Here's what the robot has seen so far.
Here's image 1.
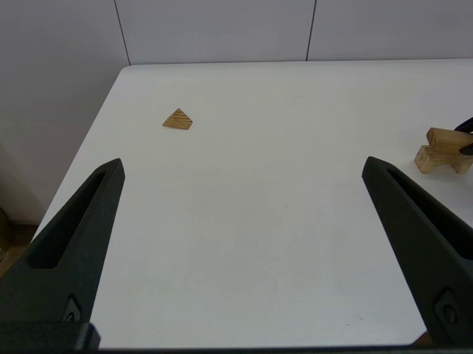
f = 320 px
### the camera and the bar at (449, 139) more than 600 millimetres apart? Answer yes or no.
No

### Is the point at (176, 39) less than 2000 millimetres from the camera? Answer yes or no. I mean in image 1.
Yes

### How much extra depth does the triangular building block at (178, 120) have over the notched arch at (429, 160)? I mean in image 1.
116 millimetres

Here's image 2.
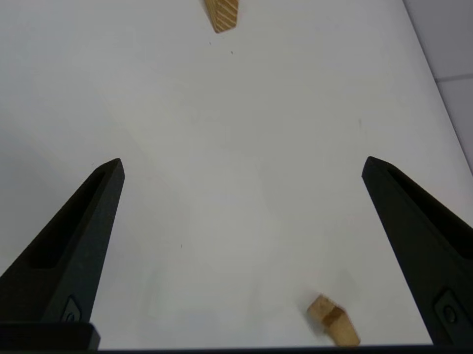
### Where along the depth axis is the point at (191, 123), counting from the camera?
323 millimetres

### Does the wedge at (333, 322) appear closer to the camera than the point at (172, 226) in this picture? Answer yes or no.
No

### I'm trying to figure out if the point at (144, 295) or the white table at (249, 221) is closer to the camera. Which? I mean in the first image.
The point at (144, 295)

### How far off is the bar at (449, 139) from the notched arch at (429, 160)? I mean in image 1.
35 millimetres

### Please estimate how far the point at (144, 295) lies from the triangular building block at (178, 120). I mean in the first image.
322 millimetres

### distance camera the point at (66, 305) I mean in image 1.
67 millimetres

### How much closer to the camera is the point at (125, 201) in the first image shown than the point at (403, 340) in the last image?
111 millimetres

